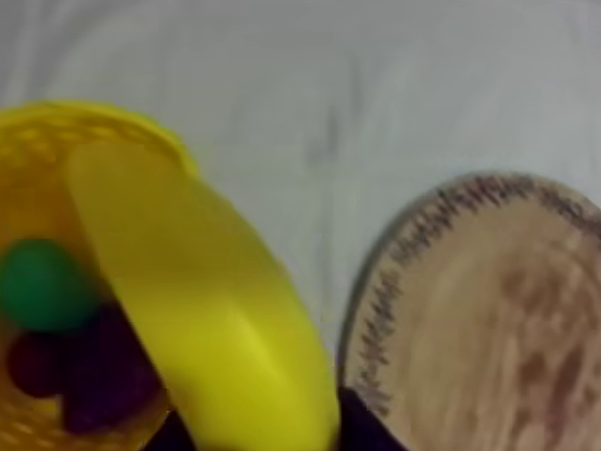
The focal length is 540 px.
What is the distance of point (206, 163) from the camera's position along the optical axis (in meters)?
0.434

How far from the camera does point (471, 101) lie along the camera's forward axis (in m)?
0.476

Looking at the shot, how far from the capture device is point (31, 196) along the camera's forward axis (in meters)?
0.365

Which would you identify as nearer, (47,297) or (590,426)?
(47,297)

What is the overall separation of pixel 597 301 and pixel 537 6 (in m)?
0.308

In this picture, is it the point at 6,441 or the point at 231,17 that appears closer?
the point at 6,441

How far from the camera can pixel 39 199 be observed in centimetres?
36.8

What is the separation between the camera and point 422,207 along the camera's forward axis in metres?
0.450

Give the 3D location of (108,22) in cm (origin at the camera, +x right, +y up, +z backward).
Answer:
(-17.1, 18.5, -44.0)

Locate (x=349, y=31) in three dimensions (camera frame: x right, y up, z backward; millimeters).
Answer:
(46, 177, -467)

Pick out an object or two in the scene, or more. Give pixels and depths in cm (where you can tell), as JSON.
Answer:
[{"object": "wooden board", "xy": [511, 343], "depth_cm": 44.8}, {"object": "green fruit", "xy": [38, 285], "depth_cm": 34.2}, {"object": "banana", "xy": [206, 314]}]

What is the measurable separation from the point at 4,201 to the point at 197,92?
0.184m

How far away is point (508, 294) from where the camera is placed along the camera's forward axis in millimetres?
453

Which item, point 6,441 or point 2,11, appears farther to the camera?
point 2,11

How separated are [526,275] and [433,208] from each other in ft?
0.360

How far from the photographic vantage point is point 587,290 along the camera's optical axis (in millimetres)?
458

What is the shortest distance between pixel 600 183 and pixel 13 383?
554 millimetres

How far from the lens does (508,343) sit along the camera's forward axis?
0.447 m
